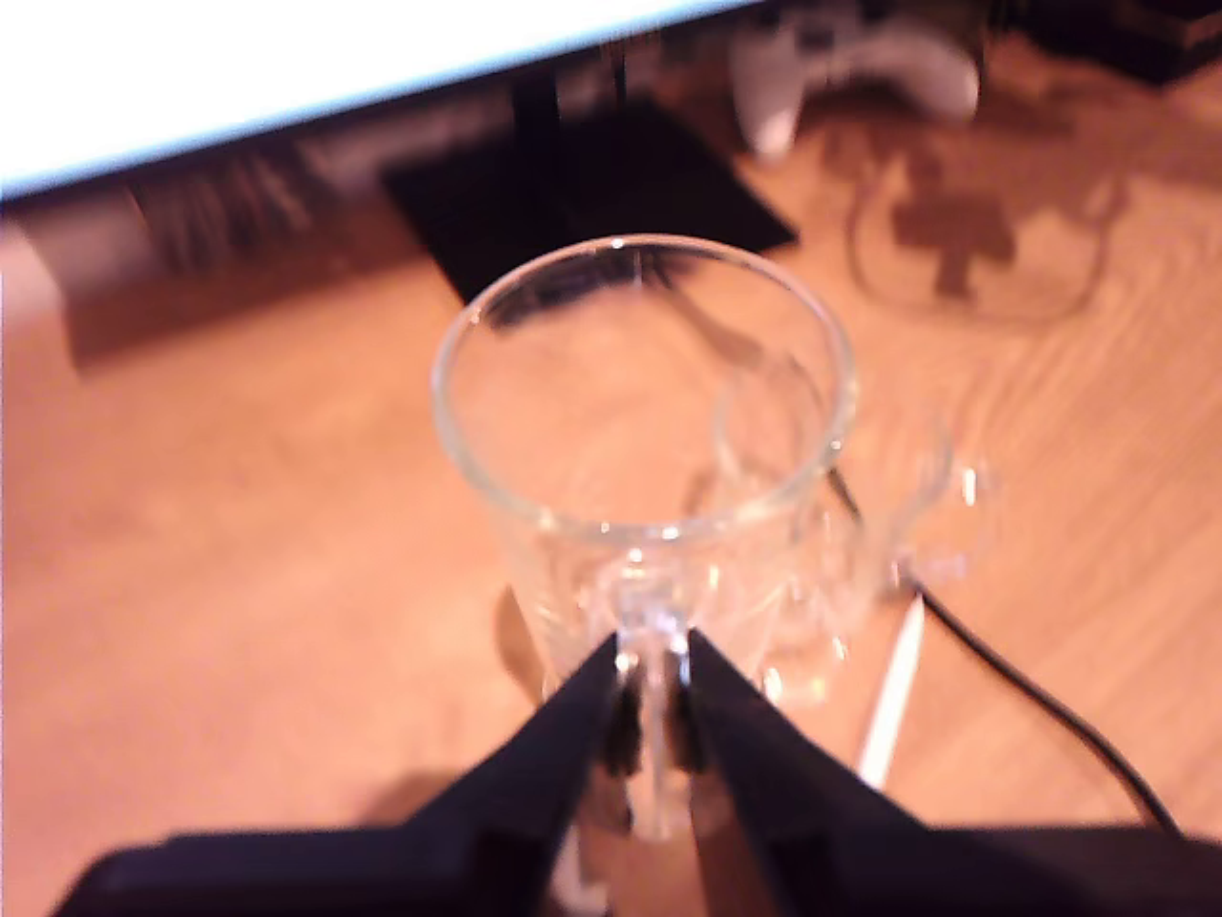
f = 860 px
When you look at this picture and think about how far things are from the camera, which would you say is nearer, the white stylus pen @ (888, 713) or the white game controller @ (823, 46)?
the white stylus pen
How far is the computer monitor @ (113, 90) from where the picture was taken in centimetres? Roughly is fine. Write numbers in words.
thirty centimetres
